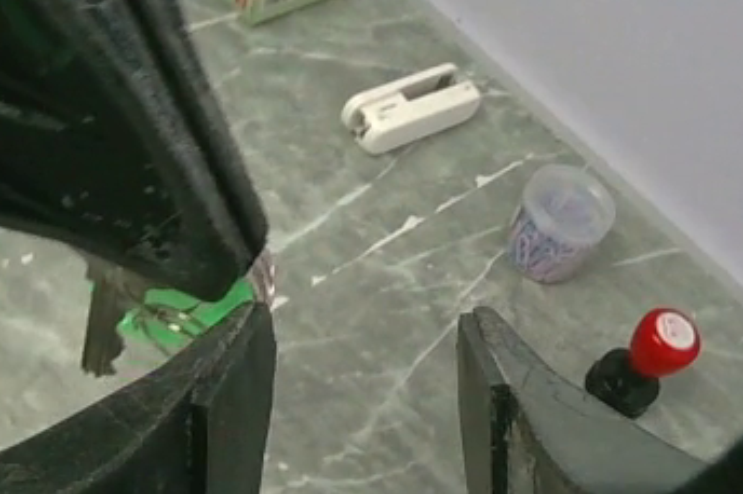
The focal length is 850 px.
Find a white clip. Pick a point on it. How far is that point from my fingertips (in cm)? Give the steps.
Where the fingertips would meet: at (380, 312), depth ≈ 14.9 cm
White clip: at (428, 102), depth ≈ 60.2 cm
Forward = object depth − fingertip depth = 60.2 − 14.9 = 45.3 cm
Right of the fingertips ≈ 2.4 cm
Down from the fingertips ≈ -9.7 cm
Total distance = √(forward² + right² + down²) = √(45.3² + 2.4² + (-9.7)²) = 46.4 cm
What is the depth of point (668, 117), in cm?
62.4
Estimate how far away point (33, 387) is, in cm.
42.8
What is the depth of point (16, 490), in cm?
6.9
